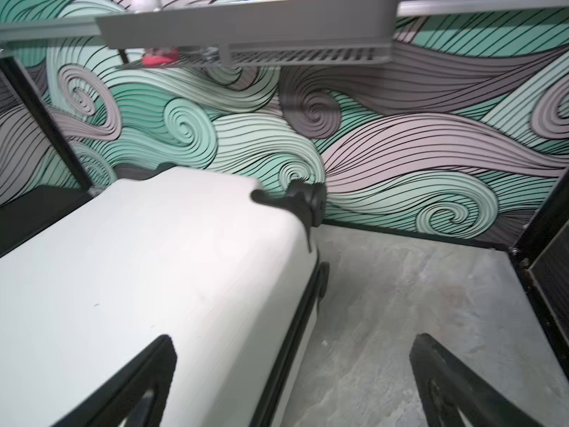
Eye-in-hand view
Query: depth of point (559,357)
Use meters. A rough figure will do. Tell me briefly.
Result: The depth of point (559,357) is 0.34 m.
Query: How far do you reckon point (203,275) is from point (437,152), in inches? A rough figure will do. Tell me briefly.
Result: The Euclidean distance from point (203,275) to point (437,152) measures 18 in.
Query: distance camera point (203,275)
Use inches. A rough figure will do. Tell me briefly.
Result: In camera coordinates, point (203,275) has a depth of 8 in.
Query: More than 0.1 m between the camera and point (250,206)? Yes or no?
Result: Yes.
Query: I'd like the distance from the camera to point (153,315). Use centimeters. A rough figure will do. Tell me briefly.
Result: The distance from the camera to point (153,315) is 18 cm.
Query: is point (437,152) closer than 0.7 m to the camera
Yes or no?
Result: Yes.
